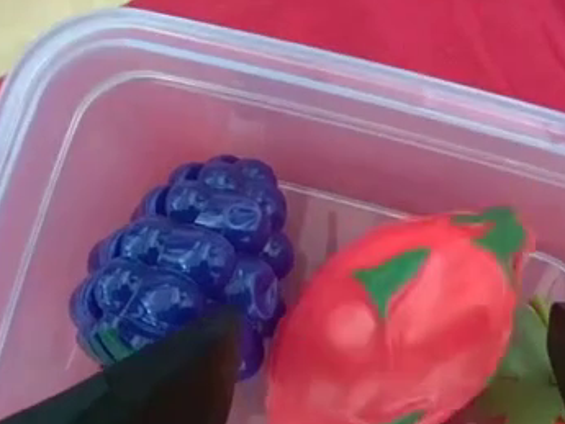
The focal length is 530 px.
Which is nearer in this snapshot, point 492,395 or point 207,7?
point 492,395

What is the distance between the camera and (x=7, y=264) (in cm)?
12.2

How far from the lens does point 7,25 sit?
18.3cm

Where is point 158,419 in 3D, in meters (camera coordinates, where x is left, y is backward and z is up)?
(0.016, -0.071, -0.028)

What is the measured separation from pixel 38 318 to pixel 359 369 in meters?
0.079

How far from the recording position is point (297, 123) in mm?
129

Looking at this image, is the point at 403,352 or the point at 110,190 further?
the point at 110,190

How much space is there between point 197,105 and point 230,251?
0.038 m

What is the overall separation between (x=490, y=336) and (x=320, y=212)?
0.221ft

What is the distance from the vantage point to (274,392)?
0.120 m

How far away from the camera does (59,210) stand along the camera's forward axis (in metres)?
0.132

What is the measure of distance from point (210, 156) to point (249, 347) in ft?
0.202

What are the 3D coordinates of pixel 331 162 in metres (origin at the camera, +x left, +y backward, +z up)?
(-0.013, -0.142, 0.013)

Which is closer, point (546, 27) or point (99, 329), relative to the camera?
point (99, 329)

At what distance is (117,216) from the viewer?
150 mm

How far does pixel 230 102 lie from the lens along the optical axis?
0.423 ft

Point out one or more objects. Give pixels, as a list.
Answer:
- small clear rectangular plastic tupperware (61, 133)

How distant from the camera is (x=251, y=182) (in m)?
0.131
